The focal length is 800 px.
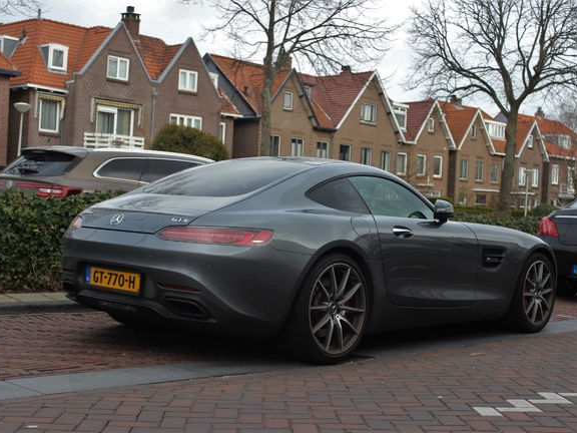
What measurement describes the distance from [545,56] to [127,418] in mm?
34200

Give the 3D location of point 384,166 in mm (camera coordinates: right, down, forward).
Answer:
(6601, -3421, 55413)

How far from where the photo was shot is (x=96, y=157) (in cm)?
1105

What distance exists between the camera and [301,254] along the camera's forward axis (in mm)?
5273

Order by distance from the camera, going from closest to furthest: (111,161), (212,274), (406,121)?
(212,274)
(111,161)
(406,121)

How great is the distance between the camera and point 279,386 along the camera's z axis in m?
4.80

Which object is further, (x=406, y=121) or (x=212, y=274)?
(x=406, y=121)

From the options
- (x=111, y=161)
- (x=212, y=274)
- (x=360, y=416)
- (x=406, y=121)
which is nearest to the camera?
(x=360, y=416)

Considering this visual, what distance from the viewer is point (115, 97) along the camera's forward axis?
39032mm

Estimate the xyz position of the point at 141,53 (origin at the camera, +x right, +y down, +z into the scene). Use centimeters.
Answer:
(-778, -863, 4262)

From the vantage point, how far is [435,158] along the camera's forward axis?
6062cm

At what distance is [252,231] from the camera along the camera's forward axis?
5.14m

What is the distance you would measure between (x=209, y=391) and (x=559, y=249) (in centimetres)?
720

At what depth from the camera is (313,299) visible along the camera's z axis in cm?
544

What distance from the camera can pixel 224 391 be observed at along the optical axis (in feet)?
15.1

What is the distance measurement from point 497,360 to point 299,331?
65.8 inches

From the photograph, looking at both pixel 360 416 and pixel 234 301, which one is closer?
pixel 360 416

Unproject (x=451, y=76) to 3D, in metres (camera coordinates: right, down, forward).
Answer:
(7.17, -6.15, 35.35)

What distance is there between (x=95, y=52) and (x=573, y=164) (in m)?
39.6

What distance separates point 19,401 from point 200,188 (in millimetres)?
2108

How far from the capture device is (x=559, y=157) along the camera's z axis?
7503cm

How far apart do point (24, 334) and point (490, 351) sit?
12.0ft

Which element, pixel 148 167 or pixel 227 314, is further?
pixel 148 167
